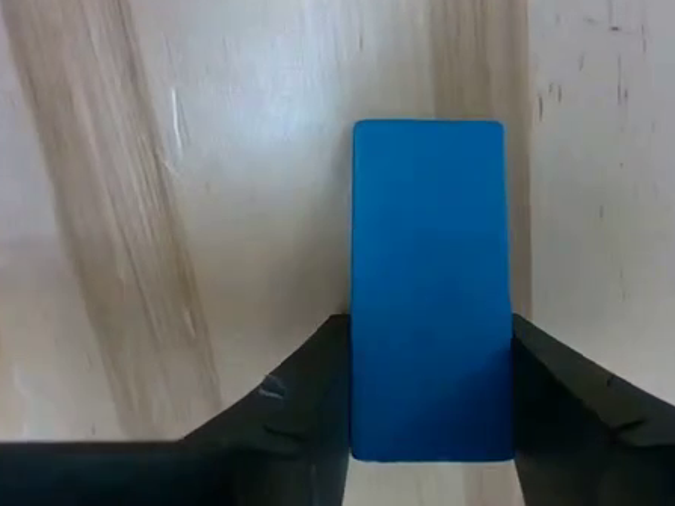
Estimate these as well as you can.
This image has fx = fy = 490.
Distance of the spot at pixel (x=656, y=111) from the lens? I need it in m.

about 0.091 m

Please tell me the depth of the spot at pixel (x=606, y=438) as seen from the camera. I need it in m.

about 0.059 m

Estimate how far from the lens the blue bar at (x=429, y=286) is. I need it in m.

about 0.090 m

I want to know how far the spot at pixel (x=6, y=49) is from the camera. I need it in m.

about 0.097 m

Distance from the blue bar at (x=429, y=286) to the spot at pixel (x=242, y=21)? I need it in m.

about 0.060 m

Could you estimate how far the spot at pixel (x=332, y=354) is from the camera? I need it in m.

about 0.083 m

